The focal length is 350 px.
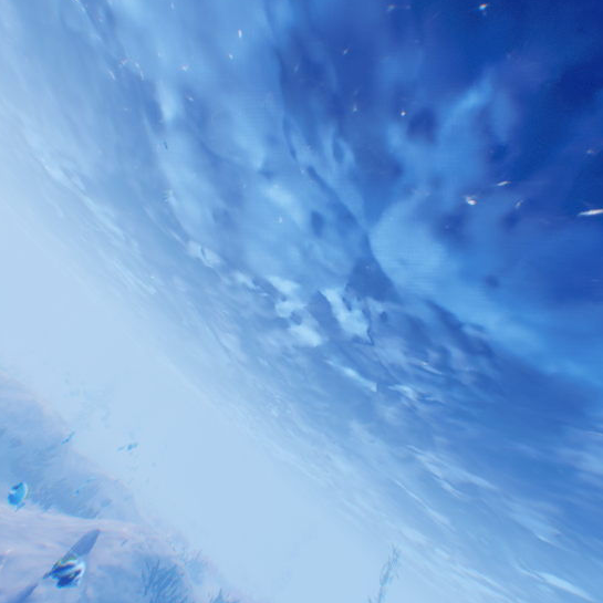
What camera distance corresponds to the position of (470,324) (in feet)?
30.5

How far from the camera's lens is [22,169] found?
31.1 metres

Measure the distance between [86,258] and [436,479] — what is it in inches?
1590

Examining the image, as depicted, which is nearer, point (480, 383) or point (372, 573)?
point (480, 383)

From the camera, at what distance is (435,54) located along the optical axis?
5.74 m

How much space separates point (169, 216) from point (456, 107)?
14.5 m

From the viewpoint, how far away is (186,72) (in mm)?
9833

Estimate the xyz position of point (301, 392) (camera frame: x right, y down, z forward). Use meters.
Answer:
(0.03, 5.70, 22.51)

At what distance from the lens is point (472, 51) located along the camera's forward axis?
5391 mm

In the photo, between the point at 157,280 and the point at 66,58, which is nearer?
the point at 66,58

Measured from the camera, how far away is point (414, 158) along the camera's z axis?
23.6 feet

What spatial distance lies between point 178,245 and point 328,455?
20517 mm

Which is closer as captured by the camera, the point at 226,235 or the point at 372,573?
the point at 226,235

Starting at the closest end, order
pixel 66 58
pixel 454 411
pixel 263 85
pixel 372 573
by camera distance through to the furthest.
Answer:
pixel 263 85 → pixel 454 411 → pixel 66 58 → pixel 372 573

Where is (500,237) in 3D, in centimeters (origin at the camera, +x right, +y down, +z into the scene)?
(409, -132, 714)

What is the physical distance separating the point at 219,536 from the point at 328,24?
72.6 metres

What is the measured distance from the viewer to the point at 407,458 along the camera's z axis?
1849cm

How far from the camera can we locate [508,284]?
7.76 meters

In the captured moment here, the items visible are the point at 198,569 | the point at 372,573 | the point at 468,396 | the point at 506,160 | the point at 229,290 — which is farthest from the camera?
the point at 372,573

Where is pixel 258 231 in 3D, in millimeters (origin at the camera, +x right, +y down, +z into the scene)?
(-1571, -2584, 13015)

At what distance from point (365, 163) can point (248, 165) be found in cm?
428

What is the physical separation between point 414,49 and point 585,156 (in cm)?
327

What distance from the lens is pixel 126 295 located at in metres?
39.8
